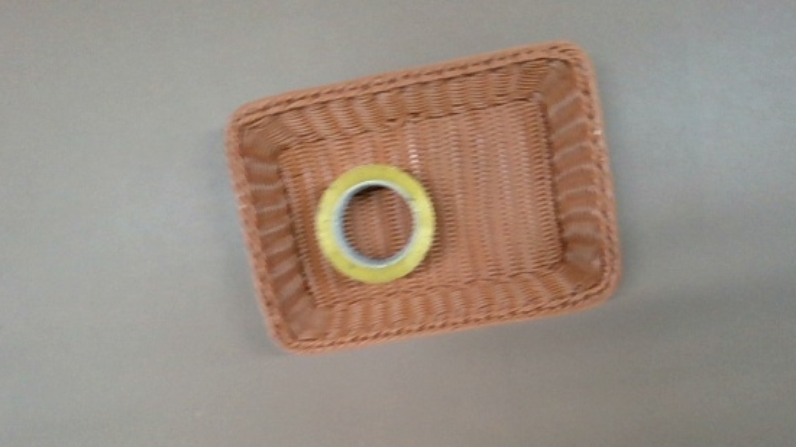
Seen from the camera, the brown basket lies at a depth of 56.5 cm.
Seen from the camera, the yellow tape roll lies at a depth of 54.2 cm.
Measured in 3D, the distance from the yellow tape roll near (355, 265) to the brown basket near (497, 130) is 19.9 cm.
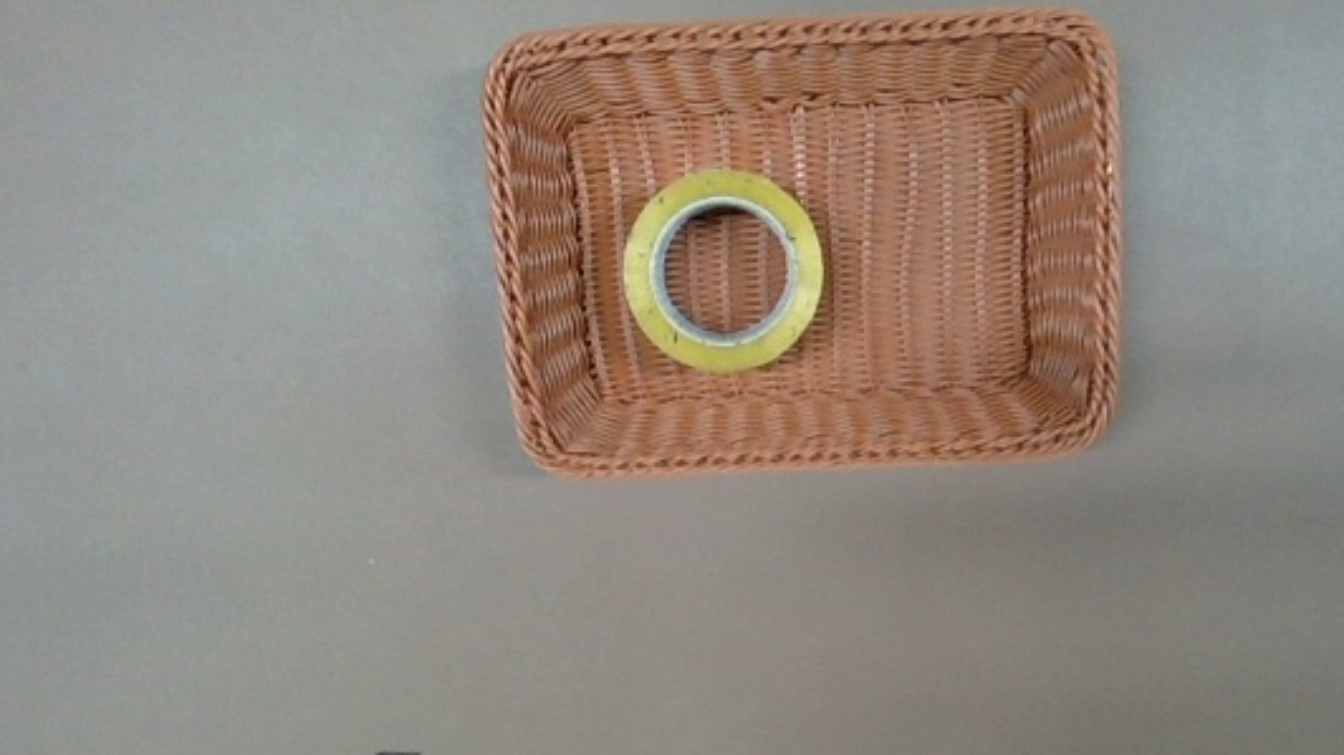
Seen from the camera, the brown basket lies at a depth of 58.7 cm.
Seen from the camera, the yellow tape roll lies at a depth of 53.9 cm.
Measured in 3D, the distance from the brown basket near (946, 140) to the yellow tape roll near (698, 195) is 15.9 cm.
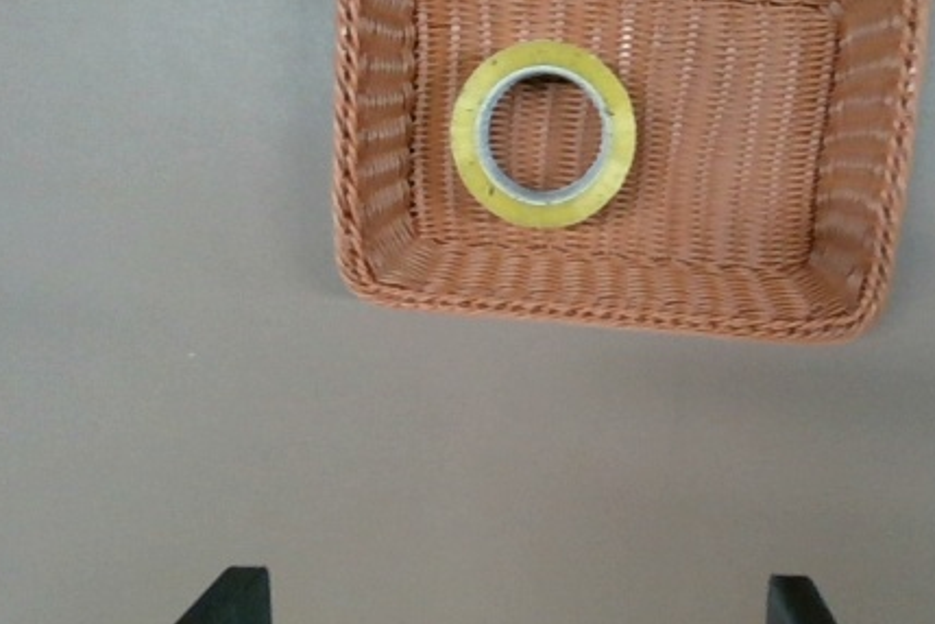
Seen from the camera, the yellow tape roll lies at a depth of 51.9 cm.
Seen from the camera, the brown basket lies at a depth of 54.7 cm.
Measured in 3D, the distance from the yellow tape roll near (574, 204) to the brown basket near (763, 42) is 16.6 cm.
